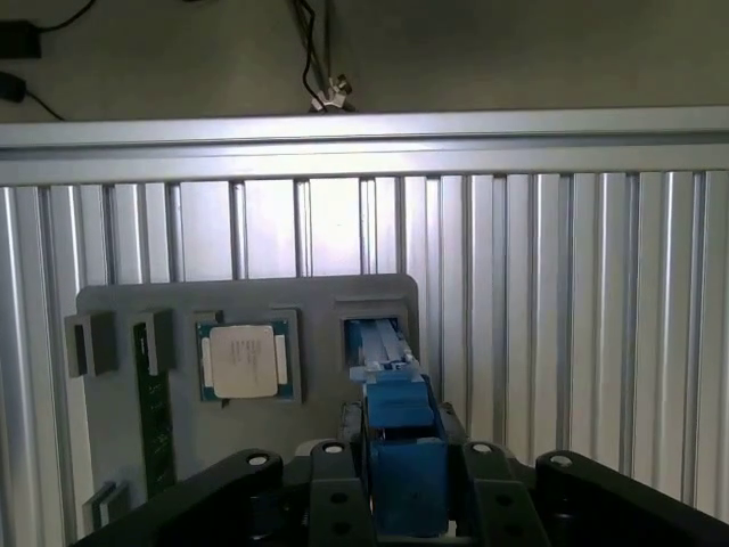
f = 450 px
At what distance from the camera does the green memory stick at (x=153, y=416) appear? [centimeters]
25.6 cm
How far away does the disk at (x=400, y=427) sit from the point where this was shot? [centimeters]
12.2 cm
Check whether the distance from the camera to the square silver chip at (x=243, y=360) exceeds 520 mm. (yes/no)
no
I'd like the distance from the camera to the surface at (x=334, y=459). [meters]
0.101 m
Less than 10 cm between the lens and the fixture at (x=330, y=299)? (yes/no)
no
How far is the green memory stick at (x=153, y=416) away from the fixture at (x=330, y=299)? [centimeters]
12.3 cm
